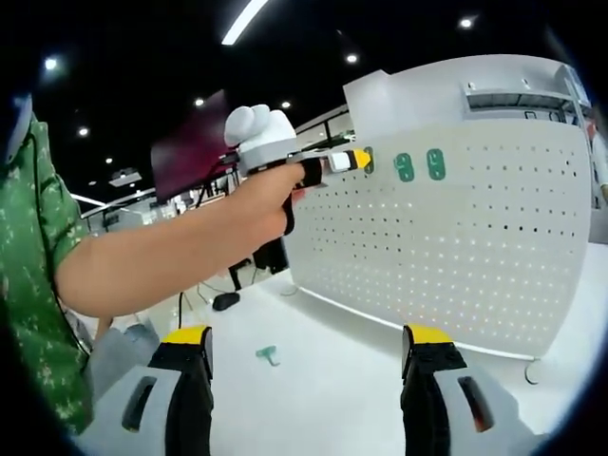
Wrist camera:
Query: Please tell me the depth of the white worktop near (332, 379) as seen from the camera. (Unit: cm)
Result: 27.7
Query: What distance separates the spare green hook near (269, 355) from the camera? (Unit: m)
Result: 0.356
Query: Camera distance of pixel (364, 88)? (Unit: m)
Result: 2.206
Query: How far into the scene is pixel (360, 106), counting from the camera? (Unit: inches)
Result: 93.0
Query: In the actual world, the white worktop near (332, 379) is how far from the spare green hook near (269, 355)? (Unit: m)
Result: 0.145
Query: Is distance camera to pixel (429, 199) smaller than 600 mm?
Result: Yep
